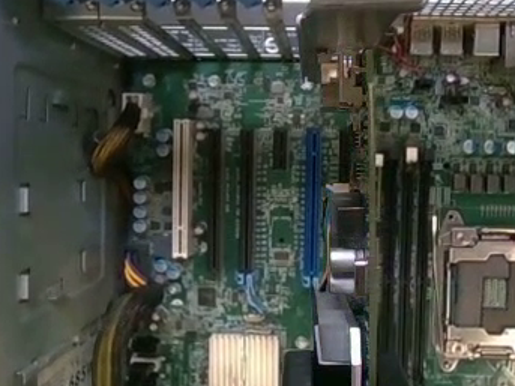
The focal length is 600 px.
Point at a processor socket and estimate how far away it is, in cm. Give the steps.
Position in the image: (494, 272)
Edges: (492, 356), (497, 229)
Span in the image = √((497 - 492)² + (356 - 229)²) = 127 px
True span ≈ 8.1 cm
Distance = focal length · true span / span in the image = 600 · 8.1 / 127 = 38.3 cm
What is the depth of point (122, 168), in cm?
36.5
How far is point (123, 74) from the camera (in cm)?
37.2
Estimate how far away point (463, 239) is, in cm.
36.5
